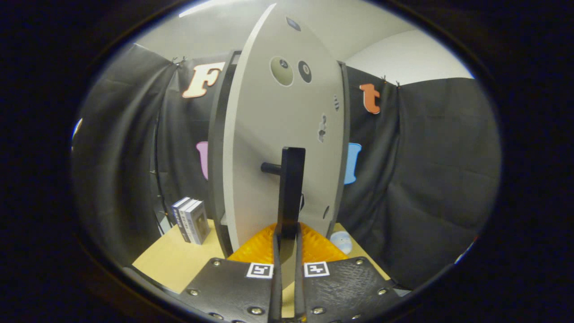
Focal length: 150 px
Give me the depth of the spot at (253, 257).

Roughly 7.3 cm from the viewpoint.

Looking at this photo, would you say the spot at (306, 250) is nearer to the camera than the spot at (246, 263)? Write 1 for yes and 0 for no.

0

farther from camera: the spot at (307, 255) or the spot at (216, 267)?

The spot at (307, 255), it's more distant.

Quick check: how far is the spot at (246, 263) from the spot at (307, 255)?

About 3.9 cm apart.

From the camera, how far is the spot at (348, 262)?

The spot at (348, 262) sits about 6.1 cm away.

Compute the depth of the spot at (237, 266) in camera coordinates.

Somewhere near 5.9 cm.

